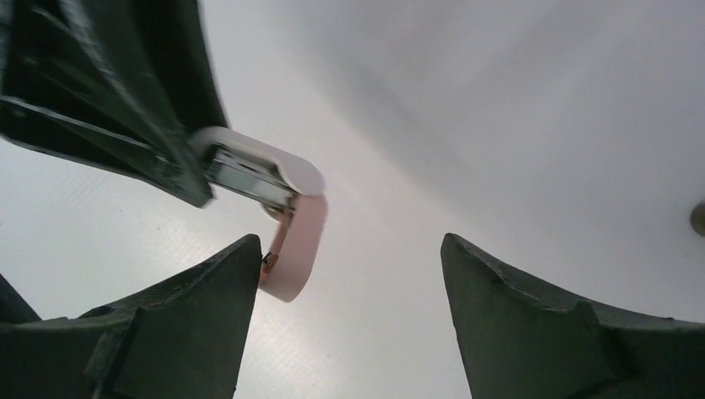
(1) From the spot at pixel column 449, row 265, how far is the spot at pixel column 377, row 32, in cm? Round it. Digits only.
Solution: 22
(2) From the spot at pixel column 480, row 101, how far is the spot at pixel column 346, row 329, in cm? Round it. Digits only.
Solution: 21
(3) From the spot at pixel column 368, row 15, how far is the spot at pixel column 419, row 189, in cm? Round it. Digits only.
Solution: 15
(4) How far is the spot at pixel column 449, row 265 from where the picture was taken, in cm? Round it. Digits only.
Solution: 14
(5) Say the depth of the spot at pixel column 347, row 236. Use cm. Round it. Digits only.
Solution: 28
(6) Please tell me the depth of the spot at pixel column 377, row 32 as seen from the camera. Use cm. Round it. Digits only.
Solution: 28
